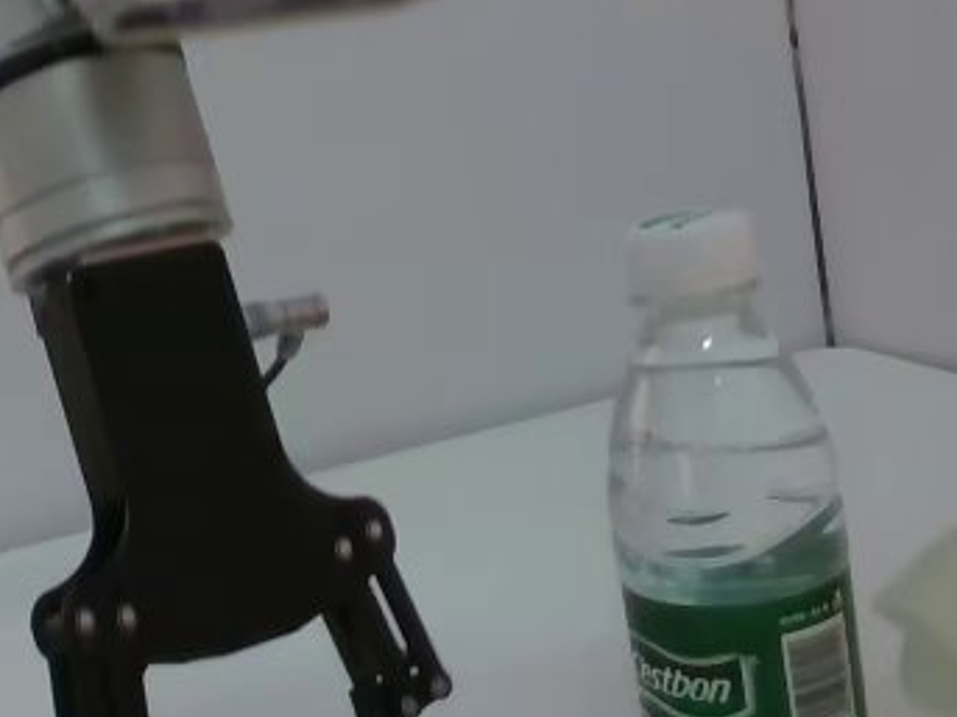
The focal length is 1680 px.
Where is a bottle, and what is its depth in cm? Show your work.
Location: (735, 564)
Opposite edges: (619, 563), (848, 528)
Apparent span = sqrt((848 - 619)^2 + (563 - 528)^2) = 232 px
Real span ≈ 6.0 cm
Depth = focal length * real span / apparent span = 1680 * 6.0 / 232 = 43.4 cm
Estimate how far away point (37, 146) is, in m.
0.38
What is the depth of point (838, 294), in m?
0.98
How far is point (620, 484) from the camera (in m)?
0.46
